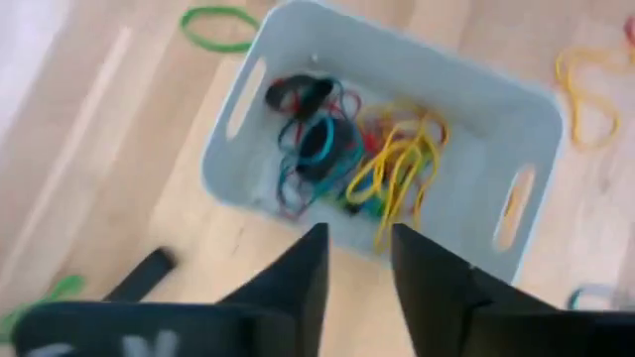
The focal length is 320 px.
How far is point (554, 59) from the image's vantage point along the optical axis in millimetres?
280

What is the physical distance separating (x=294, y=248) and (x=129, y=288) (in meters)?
0.218

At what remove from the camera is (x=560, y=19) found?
0.284 metres

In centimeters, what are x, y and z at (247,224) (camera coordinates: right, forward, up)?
(-5.9, 26.0, -3.4)

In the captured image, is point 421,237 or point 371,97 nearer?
point 421,237

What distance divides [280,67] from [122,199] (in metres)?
0.167

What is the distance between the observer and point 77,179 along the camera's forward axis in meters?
0.262

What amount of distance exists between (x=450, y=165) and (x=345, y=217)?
0.318ft

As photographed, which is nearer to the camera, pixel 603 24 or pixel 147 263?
pixel 147 263

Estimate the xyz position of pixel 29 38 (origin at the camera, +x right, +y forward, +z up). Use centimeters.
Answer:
(-25.0, 27.4, 12.4)

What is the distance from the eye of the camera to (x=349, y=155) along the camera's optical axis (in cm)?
24.0

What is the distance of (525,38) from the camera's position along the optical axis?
11.10 inches

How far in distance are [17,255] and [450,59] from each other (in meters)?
0.354

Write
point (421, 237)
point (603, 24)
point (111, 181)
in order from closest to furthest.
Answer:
point (421, 237)
point (111, 181)
point (603, 24)

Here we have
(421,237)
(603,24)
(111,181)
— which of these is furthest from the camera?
(603,24)

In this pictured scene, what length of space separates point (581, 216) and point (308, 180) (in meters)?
0.230

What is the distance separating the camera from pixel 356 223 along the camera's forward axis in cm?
25.8

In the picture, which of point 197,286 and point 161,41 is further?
point 161,41

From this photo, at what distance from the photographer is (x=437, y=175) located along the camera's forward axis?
0.263 m

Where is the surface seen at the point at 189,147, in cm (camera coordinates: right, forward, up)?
(-10.9, 26.6, 2.9)

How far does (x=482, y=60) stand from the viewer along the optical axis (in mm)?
279

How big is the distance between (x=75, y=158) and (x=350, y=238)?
23.6 cm

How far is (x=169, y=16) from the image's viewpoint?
0.913 ft
